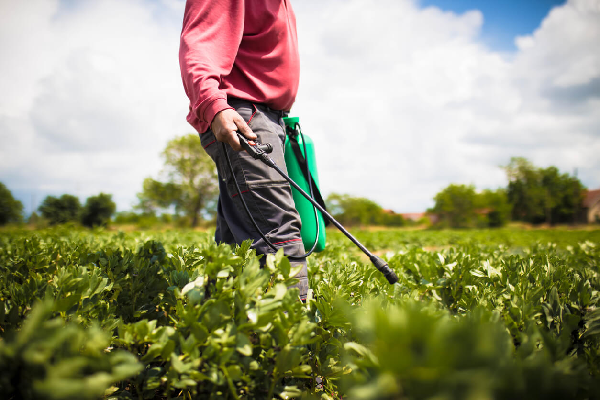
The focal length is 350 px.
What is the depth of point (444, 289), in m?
1.30
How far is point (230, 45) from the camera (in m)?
1.24
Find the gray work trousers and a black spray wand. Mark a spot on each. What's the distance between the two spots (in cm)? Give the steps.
Gray work trousers: pixel (257, 190), depth ≈ 118.7 cm
Black spray wand: pixel (267, 161), depth ≈ 115.6 cm
Gap across the image ≈ 10.3 cm
Depth gap = 118.7 - 115.6 = 3.1 cm
Straight-line distance = sqrt(gap across the image^2 + depth gap^2) = sqrt(10.3^2 + 3.1^2) = 10.8 cm
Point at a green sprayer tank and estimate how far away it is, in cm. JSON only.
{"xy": [304, 184], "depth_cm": 145.3}
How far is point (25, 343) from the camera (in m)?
0.54
